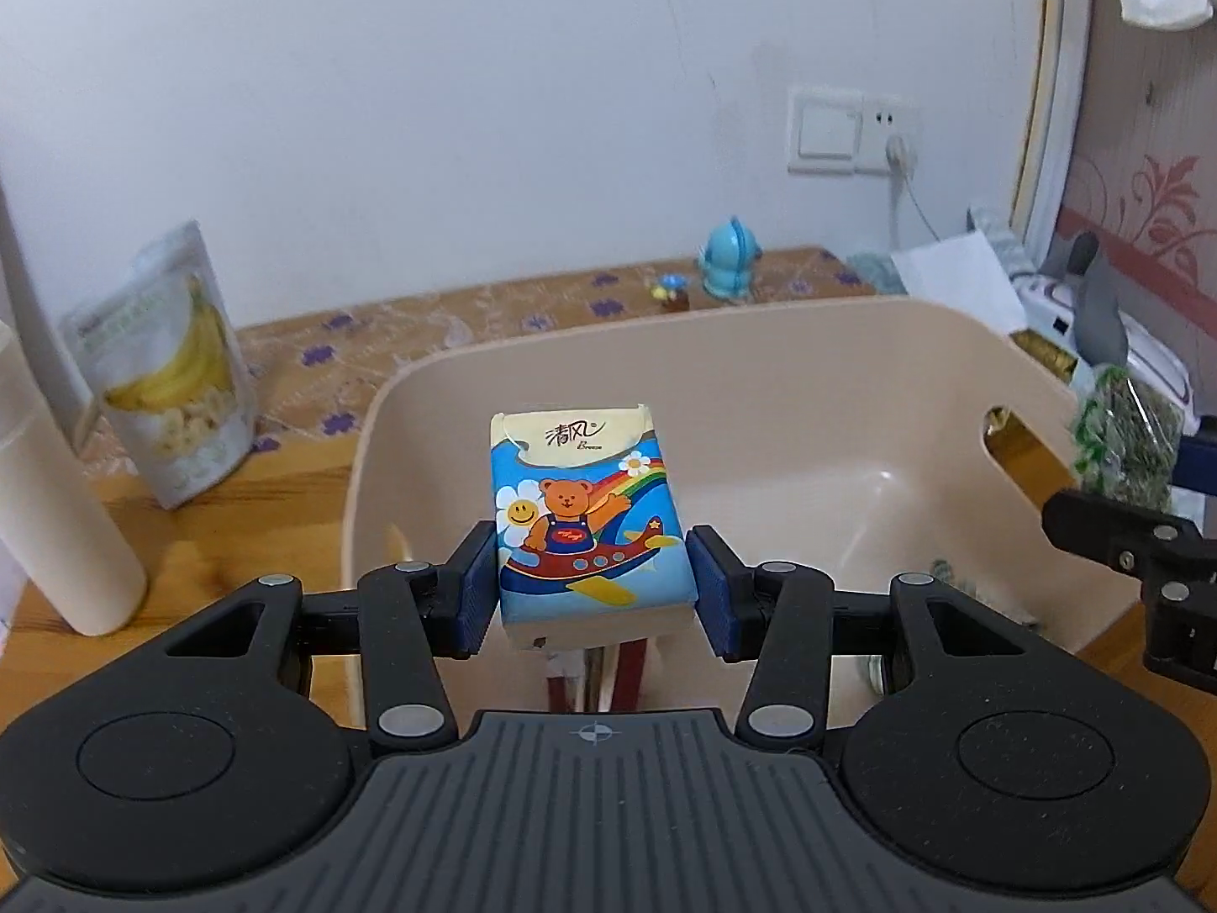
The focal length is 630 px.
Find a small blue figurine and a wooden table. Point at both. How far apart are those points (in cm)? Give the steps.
Small blue figurine: at (731, 259), depth ≈ 52.6 cm
Wooden table: at (196, 553), depth ≈ 31.2 cm
Gap across the image ≈ 41.4 cm
Depth gap = 52.6 - 31.2 = 21.4 cm
Distance = √(gap across the image² + depth gap²) = √(41.4² + 21.4²) = 46.6 cm
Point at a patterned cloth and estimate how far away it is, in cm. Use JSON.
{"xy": [448, 326], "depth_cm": 51.8}
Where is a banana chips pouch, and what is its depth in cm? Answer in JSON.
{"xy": [166, 368], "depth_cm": 32.2}
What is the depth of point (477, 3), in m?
0.437
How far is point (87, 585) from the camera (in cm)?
24.0
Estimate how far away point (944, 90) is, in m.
0.581
